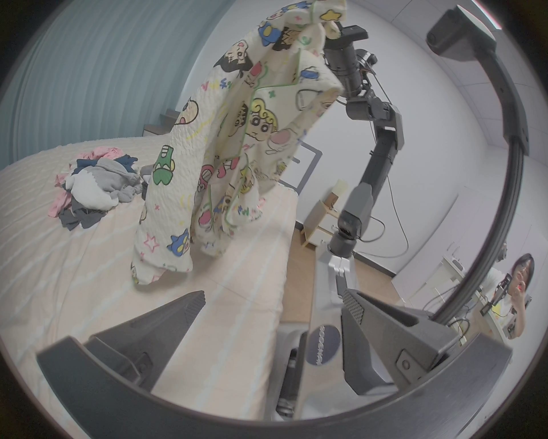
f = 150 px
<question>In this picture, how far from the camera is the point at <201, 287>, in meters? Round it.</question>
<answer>0.30 m</answer>
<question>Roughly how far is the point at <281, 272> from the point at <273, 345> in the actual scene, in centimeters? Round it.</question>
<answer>23 cm</answer>
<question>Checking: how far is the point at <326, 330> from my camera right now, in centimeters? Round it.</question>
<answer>22 cm</answer>
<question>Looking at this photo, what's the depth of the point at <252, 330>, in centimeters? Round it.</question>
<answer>27 cm</answer>
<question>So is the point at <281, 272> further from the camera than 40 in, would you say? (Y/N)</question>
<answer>N</answer>
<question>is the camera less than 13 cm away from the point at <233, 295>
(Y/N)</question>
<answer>N</answer>
